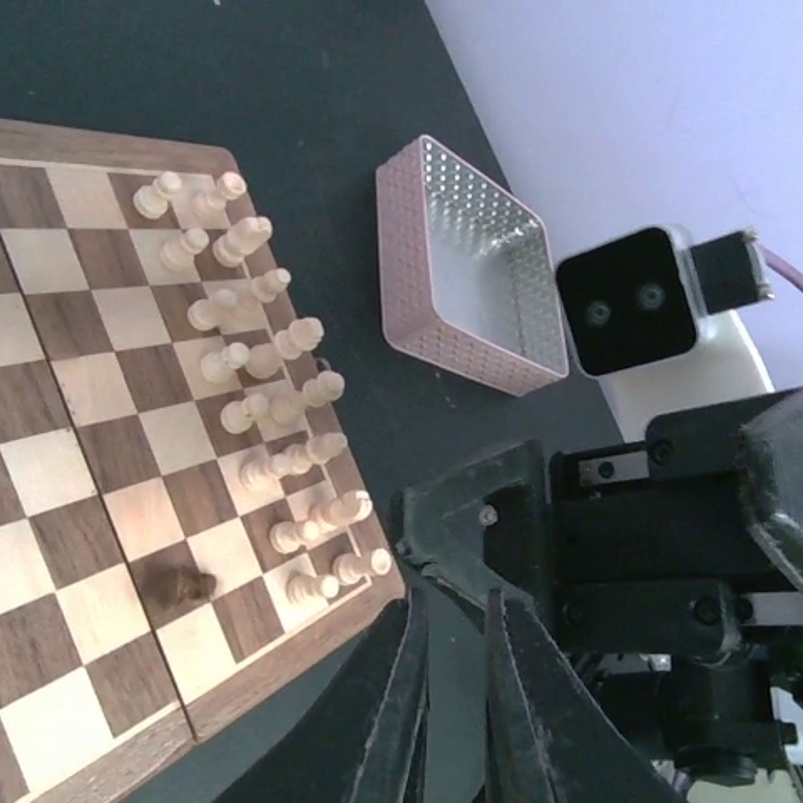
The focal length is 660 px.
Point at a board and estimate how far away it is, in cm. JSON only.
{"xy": [77, 472], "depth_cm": 26.9}
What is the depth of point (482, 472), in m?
0.179
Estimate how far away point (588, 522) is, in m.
0.207
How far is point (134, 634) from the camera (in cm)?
26.6
